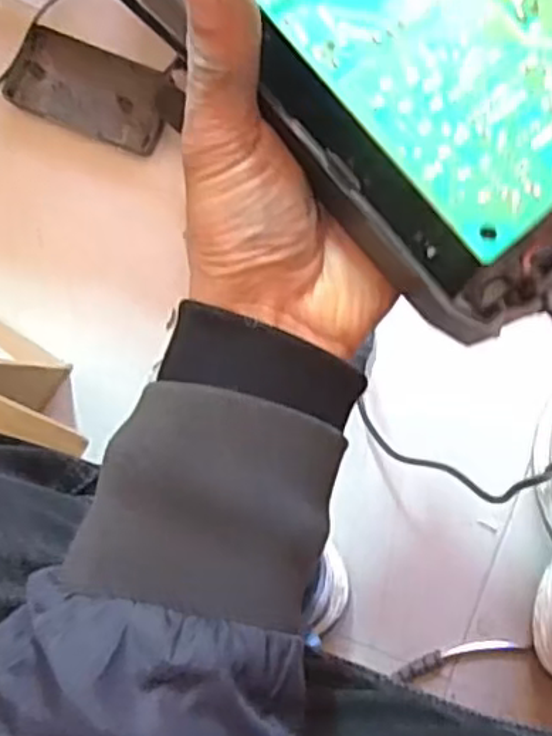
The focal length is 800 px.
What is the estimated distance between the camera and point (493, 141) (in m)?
0.23

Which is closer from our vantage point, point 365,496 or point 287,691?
point 287,691

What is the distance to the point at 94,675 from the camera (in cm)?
24.5

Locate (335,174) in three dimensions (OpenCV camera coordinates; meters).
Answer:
(0.020, -0.062, 0.255)

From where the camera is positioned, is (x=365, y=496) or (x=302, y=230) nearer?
(x=302, y=230)

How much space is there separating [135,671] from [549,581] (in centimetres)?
55.2

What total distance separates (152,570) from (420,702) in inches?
6.22

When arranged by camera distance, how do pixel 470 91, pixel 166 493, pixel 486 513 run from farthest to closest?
1. pixel 486 513
2. pixel 166 493
3. pixel 470 91

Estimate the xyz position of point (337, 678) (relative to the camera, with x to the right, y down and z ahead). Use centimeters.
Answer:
(2.7, 13.1, 34.8)

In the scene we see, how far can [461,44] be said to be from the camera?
9.25 inches

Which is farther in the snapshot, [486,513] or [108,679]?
[486,513]

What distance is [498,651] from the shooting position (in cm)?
77.3

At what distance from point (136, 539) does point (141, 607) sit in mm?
21

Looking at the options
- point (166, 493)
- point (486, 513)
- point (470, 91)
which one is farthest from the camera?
point (486, 513)

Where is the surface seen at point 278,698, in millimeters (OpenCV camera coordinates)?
(2, 109, 275)

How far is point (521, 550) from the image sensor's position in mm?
765

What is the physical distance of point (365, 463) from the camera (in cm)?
78.6

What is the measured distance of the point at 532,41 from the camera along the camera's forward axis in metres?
0.24

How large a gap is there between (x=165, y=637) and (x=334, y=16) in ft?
0.63

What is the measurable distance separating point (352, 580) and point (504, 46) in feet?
2.07

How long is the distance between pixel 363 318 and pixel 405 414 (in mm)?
513

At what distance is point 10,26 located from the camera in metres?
0.82

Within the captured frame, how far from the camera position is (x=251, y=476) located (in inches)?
10.61
